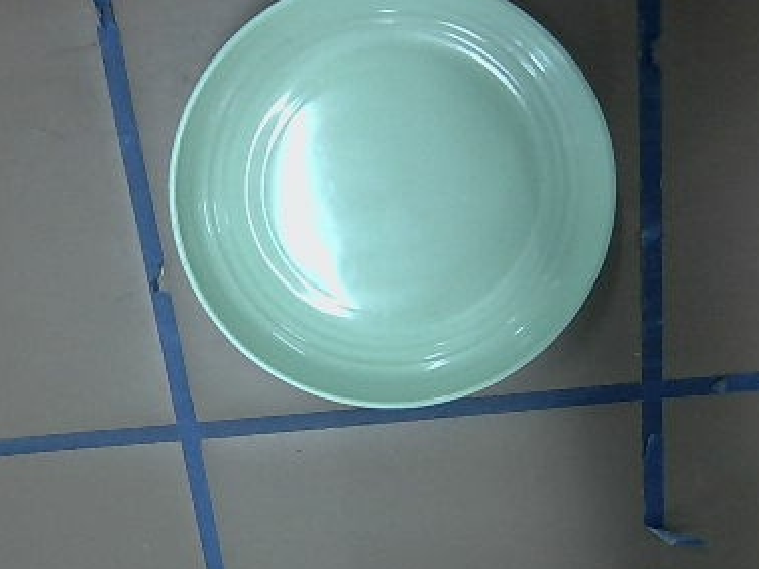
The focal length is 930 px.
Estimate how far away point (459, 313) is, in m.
0.459
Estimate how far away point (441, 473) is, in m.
0.497
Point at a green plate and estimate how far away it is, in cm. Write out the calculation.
Position in the image: (392, 186)
Endpoints: (168, 188), (614, 188)
Size in pixels = 614 - 168 = 446 px
Actual size ~ 20.5 cm
Depth = focal length * actual size / size in pixels = 930 * 20.5 / 446 = 42.7 cm
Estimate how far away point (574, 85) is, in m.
0.410
